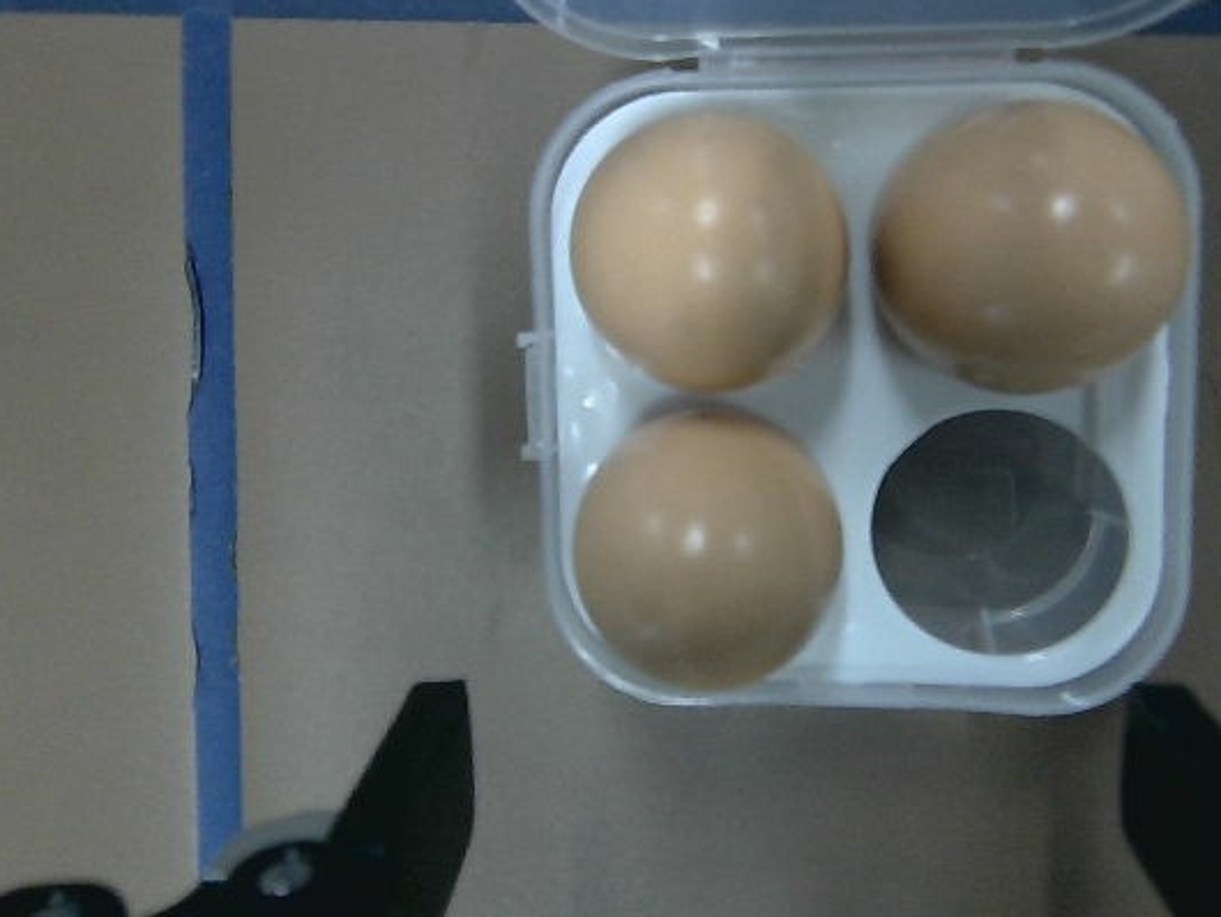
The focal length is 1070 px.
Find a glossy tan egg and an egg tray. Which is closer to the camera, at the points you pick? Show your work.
Glossy tan egg: at (1035, 224), depth ≈ 13.8 cm
Egg tray: at (860, 399), depth ≈ 17.4 cm
Compare the depths: 13.8 < 17.4
Answer: glossy tan egg
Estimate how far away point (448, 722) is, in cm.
13.2
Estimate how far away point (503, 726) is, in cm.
21.3
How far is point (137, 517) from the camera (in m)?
0.216
